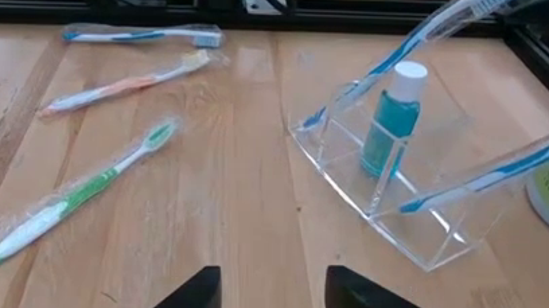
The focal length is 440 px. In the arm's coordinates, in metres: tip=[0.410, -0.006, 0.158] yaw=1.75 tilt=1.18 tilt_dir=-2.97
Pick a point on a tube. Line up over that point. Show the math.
Tube: pixel (392, 116)
Spot straight below the gripper: below the picture
Error right in the picture ≈ 0.107 m
Error up in the picture ≈ 0.207 m
Picture right, in the arm's axes = (cos(yaw), sin(yaw)) = (cos(1.75), sin(1.75)) = (-0.178, 0.984)
Picture up, in the arm's axes = (-sin(yaw), cos(yaw)) = (-0.984, -0.178)
Move = error right × picture right + error up × picture up = 0.107 × (-0.178, 0.984) + 0.207 × (-0.984, -0.178) = (-0.223, 0.068) m
Goal = tip + move = (0.410, -0.006) + (-0.223, 0.068) = (0.187, 0.062) m
Distance to move = √((-0.223)² + 0.068²) = 0.233 m
Already lined up (within 0.02 m)? 0.233 ≥ 0.02, so no
